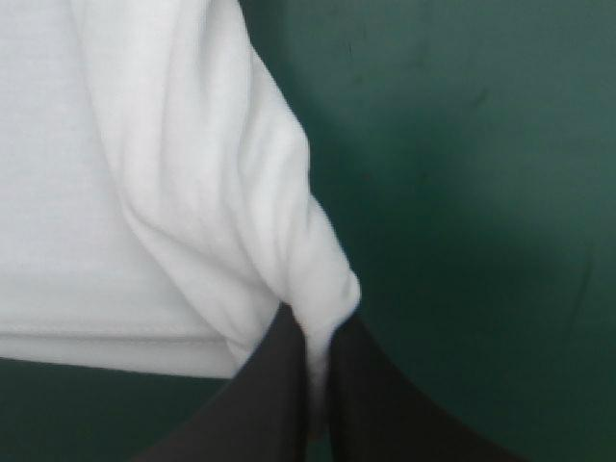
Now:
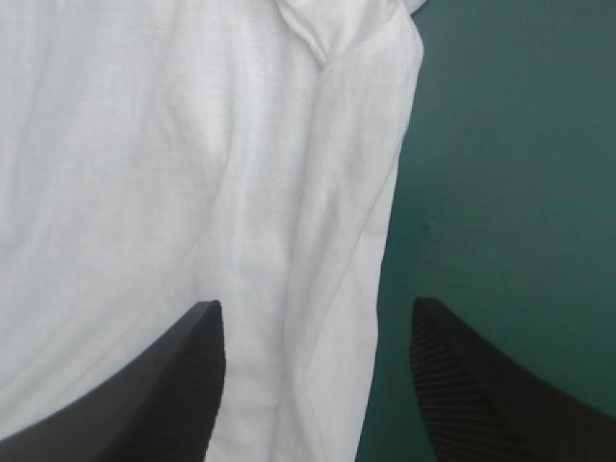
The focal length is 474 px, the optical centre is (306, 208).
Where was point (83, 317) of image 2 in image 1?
out of view
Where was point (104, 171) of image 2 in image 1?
out of view
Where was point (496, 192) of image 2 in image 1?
out of view
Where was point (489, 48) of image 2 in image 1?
out of view
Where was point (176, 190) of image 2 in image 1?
out of view
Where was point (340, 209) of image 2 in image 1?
out of view
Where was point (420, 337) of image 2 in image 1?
on the gripper
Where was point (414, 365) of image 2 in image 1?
on the gripper
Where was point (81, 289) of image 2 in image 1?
out of view
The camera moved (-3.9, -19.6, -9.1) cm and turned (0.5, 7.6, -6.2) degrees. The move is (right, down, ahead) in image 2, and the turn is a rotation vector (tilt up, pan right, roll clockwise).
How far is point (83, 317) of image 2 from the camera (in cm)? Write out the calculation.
Same point in image 1: out of view, so can't triangulate
Depth by eye: about 24.0 cm
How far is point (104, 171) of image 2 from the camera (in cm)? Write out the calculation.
Same point in image 1: out of view, so can't triangulate
Depth by eye: about 23.4 cm
